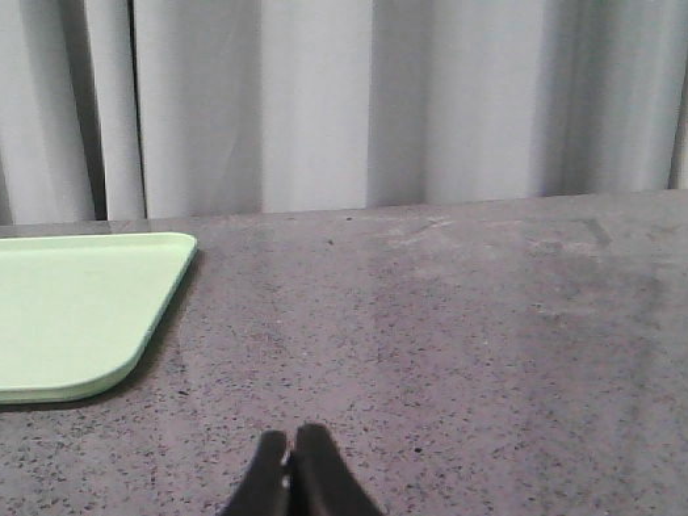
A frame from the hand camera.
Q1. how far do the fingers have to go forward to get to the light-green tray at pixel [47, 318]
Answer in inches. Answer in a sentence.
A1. Depth-wise, along the approach, the light-green tray at pixel [47, 318] lies in front of the fingers by 12 inches.

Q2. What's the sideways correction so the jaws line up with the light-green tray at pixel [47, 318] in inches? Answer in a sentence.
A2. Measured sideways from the fingers, the position of the light-green tray at pixel [47, 318] is 7 inches left.

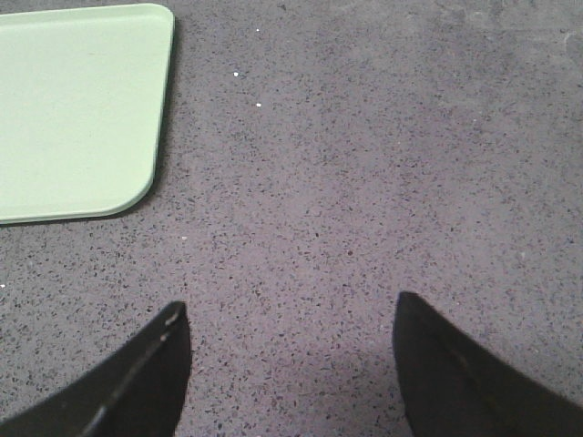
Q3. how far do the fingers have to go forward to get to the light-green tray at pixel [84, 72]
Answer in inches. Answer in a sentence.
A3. Depth-wise, along the approach, the light-green tray at pixel [84, 72] lies in front of the fingers by 14 inches.

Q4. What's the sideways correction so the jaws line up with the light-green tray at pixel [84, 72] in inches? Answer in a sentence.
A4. Measured sideways from the fingers, the position of the light-green tray at pixel [84, 72] is 8 inches left.

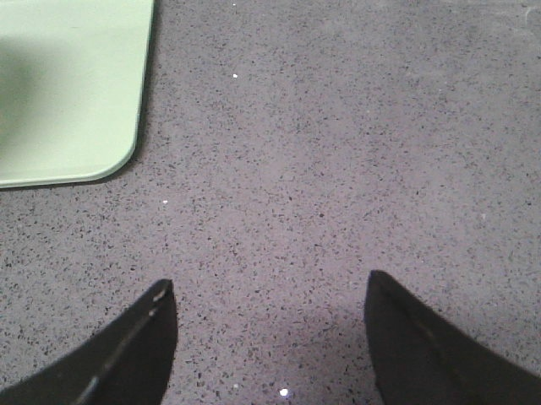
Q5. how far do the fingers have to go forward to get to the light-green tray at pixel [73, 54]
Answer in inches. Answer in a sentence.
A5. Depth-wise, along the approach, the light-green tray at pixel [73, 54] lies in front of the fingers by 13 inches.

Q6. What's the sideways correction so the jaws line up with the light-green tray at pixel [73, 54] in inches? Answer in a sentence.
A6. Measured sideways from the fingers, the position of the light-green tray at pixel [73, 54] is 8 inches left.

